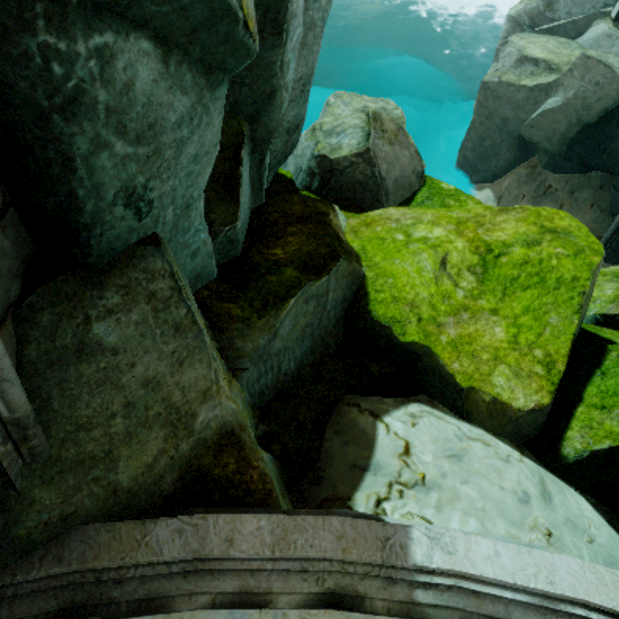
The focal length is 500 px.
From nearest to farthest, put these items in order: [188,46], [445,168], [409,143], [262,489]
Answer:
[188,46] < [262,489] < [409,143] < [445,168]

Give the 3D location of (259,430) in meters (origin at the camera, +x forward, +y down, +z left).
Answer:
(4.38, 1.00, 0.43)

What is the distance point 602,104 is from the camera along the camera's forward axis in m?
12.1

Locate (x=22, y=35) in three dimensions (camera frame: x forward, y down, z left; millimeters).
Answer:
(1646, -966, 1009)

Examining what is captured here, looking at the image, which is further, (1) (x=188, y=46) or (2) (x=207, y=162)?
(2) (x=207, y=162)

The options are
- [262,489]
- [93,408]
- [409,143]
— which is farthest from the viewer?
[409,143]

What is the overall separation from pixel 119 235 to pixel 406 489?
9.44 ft

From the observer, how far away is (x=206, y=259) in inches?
154

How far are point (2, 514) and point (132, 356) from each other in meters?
1.00

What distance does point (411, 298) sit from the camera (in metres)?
5.21

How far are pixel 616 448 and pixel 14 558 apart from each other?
4.82 meters

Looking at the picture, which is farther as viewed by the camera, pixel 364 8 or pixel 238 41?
pixel 364 8

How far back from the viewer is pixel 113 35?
73.4 inches

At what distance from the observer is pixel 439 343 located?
16.4 feet

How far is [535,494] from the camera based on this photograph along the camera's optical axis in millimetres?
4349

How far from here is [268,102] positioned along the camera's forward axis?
170 inches

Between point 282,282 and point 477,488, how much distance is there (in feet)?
7.51

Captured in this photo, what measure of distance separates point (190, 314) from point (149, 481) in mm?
1066

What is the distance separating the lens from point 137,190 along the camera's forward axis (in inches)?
97.5

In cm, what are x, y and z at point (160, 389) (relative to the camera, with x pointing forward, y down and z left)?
(311, 47, 92)

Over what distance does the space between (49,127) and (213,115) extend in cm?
102

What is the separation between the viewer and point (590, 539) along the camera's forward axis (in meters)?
4.27

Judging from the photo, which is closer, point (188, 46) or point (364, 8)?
point (188, 46)
